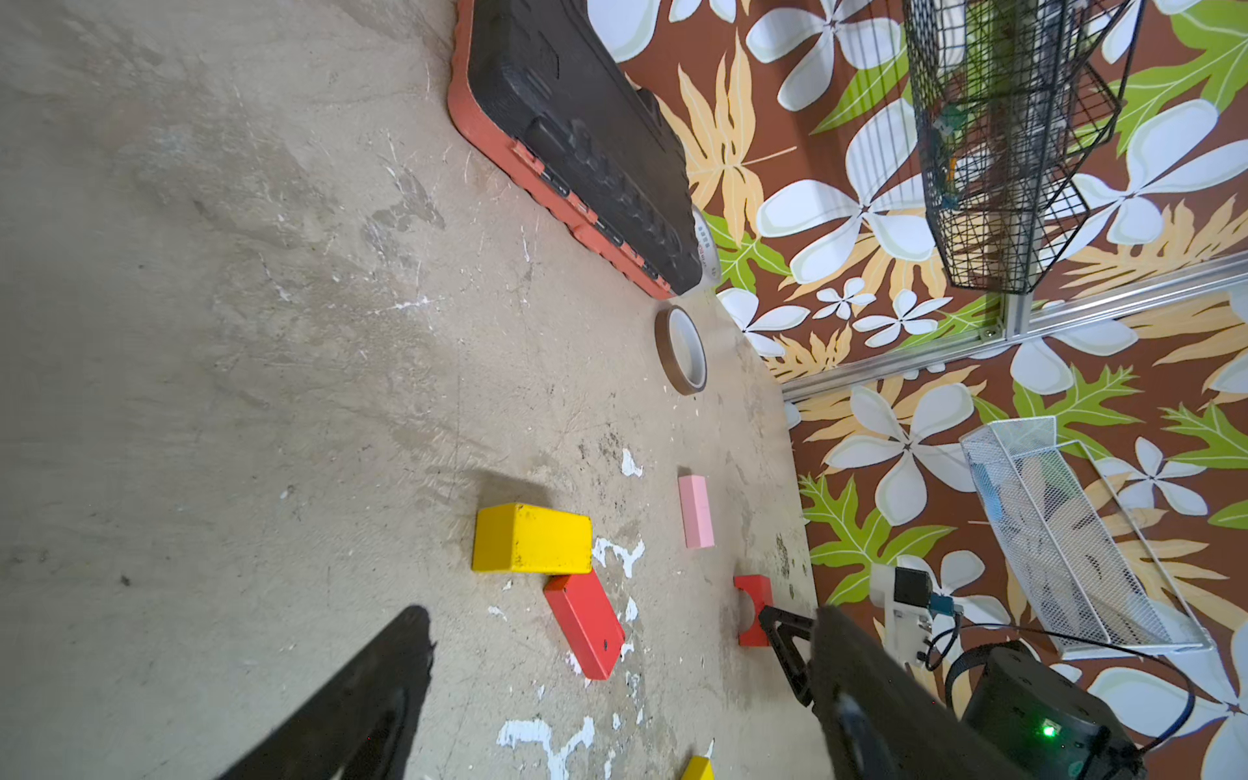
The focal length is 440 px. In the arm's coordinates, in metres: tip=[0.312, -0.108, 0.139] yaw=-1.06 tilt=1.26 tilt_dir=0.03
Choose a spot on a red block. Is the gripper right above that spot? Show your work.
Red block: at (751, 583)
Spot straight below the gripper: (323, 651)
Gap right in the image ≈ 0.387 m
Gap up in the image ≈ 0.061 m
Image right, in the arm's axes = (cos(yaw), sin(yaw)) = (cos(-1.06), sin(-1.06)) = (0.489, -0.872)
Image up, in the arm's axes = (-sin(yaw), cos(yaw)) = (0.872, 0.489)
Move = gap right · image right + gap up · image up = 0.387 · (0.489, -0.872) + 0.061 · (0.872, 0.489) = (0.242, -0.308) m
Target = tip + move = (0.312, -0.108) + (0.242, -0.308) = (0.554, -0.416) m
Distance to move = √(0.242² + (-0.308)²) = 0.392 m
Lined up (within 0.02 m)? 0.392 ≥ 0.02, so no
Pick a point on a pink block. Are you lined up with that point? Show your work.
Pink block: at (695, 505)
Spot straight below the gripper: (323, 651)
Gap right in the image ≈ 0.277 m
Gap up in the image ≈ 0.111 m
Image right, in the arm's axes = (cos(yaw), sin(yaw)) = (cos(-1.06), sin(-1.06)) = (0.489, -0.872)
Image up, in the arm's axes = (-sin(yaw), cos(yaw)) = (0.872, 0.489)
Move = gap right · image right + gap up · image up = 0.277 · (0.489, -0.872) + 0.111 · (0.872, 0.489) = (0.232, -0.187) m
Target = tip + move = (0.312, -0.108) + (0.232, -0.187) = (0.544, -0.295) m
Distance to move = √(0.232² + (-0.187)²) = 0.298 m
Lined up (within 0.02 m)? 0.298 ≥ 0.02, so no
